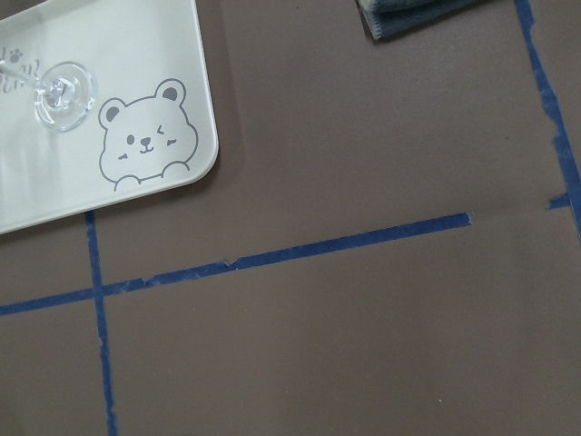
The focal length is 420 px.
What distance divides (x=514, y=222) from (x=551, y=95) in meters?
0.10

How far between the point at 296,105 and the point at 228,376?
23.3cm

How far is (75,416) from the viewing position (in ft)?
1.25

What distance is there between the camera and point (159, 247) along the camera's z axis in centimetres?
37.6

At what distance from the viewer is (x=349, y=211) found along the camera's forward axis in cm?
33.5

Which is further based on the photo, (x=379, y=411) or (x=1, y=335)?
(x=1, y=335)

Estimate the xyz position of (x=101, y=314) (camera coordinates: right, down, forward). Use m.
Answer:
(-0.174, 0.090, 0.385)

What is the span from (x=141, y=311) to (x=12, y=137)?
0.23 m

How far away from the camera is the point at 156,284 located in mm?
373

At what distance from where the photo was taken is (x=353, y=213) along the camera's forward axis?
0.33m

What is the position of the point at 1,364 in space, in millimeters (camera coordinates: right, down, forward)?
(-284, 145, 408)

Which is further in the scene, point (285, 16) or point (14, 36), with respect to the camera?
point (14, 36)

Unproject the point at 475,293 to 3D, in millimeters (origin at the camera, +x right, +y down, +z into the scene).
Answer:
(134, 56, 306)

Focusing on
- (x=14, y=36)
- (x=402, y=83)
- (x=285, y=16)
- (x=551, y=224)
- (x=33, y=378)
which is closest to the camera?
(x=551, y=224)

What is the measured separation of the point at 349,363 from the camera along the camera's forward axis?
324 mm

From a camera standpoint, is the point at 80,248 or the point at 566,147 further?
the point at 80,248

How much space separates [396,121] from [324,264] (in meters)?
0.13

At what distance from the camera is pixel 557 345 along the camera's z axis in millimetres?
288

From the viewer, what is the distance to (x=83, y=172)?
0.40m

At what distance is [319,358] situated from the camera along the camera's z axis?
1.083 feet

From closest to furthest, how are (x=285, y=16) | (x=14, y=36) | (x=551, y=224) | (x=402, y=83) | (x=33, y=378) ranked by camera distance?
1. (x=551, y=224)
2. (x=402, y=83)
3. (x=285, y=16)
4. (x=33, y=378)
5. (x=14, y=36)

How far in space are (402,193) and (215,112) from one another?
0.18 m

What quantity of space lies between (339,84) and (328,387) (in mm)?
244
